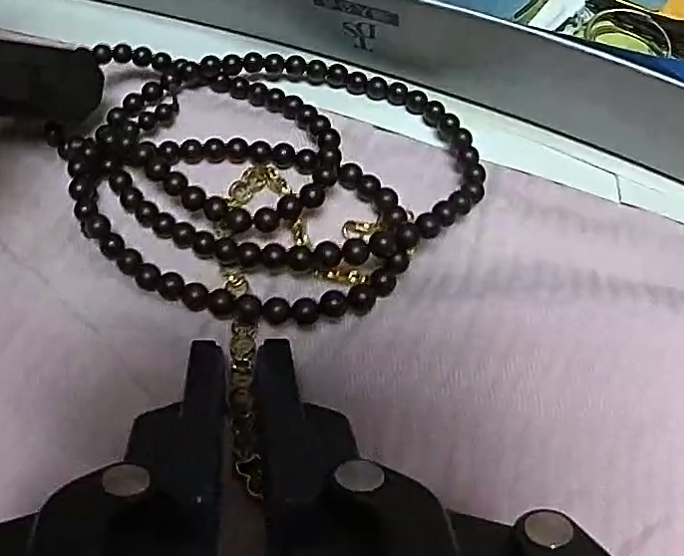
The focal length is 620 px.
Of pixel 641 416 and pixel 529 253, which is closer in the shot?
pixel 641 416

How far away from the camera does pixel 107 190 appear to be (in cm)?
14.0

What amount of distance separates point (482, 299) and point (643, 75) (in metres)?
0.06

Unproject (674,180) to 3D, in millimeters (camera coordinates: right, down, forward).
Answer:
(93, -23, 150)

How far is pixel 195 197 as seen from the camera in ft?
0.45

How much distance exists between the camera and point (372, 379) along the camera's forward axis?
4.71 inches

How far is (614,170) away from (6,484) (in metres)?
0.16

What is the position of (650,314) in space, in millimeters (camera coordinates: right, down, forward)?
(71, 10, 129)

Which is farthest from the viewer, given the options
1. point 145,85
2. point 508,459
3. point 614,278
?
point 145,85

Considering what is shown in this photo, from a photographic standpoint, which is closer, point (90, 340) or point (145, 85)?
point (90, 340)

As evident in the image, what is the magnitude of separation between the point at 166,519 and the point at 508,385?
0.245 feet

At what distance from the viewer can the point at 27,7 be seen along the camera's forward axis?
0.596 feet

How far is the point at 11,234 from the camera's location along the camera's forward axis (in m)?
0.13

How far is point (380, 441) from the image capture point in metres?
0.11

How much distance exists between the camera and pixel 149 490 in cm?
6.9

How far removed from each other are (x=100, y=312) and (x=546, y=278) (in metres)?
0.10

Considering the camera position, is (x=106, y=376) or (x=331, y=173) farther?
(x=331, y=173)

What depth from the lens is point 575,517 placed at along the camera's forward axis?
10.5 cm

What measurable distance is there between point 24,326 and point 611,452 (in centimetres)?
12.5

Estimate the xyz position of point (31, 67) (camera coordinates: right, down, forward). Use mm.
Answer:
(-71, -48, 123)

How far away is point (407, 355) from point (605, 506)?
0.05 meters

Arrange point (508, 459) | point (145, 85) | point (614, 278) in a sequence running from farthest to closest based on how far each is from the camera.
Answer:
point (145, 85)
point (614, 278)
point (508, 459)

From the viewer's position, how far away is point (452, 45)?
143 mm
